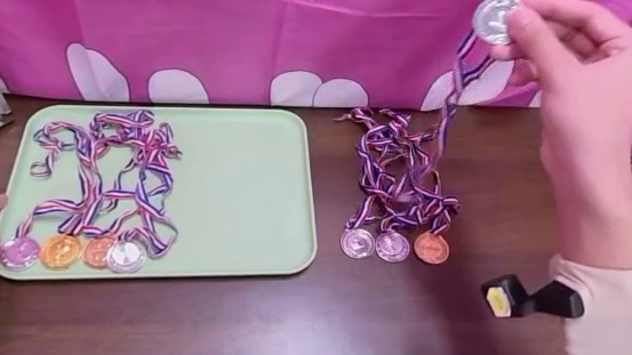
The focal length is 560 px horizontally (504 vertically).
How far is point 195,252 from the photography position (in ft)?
1.791

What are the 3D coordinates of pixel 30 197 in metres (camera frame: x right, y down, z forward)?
(-0.284, 0.022, 0.553)

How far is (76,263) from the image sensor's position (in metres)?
0.529

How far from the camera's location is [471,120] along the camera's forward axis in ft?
2.415

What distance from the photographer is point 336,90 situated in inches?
26.11

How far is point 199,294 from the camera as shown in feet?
1.765

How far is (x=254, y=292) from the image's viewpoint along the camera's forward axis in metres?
0.547

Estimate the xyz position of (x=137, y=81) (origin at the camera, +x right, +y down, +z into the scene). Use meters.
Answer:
(-0.199, -0.119, 0.607)

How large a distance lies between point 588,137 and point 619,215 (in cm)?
5.5

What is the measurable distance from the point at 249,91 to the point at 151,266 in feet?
0.791

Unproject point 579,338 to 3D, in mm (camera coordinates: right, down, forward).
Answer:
(165, 111, 364)

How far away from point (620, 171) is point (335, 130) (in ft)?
1.239

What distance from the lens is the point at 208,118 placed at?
63.5 centimetres

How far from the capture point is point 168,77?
24.01 inches

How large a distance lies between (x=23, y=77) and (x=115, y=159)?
0.148 metres

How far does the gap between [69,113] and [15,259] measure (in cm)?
18.5

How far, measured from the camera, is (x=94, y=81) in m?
0.595

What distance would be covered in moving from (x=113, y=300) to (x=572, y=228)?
393 mm
